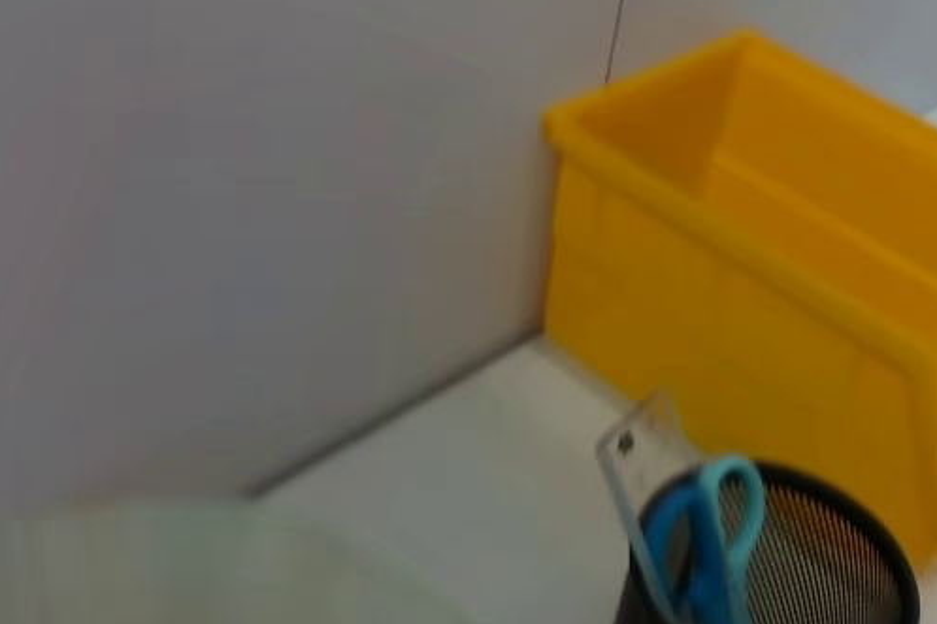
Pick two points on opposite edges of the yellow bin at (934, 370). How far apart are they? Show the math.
Physical size ~ 16.8 cm
Edges: (714, 449), (902, 113)
Apparent size = sqrt((902 - 714)**2 + (449 - 113)**2) = 385 px
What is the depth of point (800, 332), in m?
0.421
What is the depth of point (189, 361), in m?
0.390
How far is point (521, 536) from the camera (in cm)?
45.4
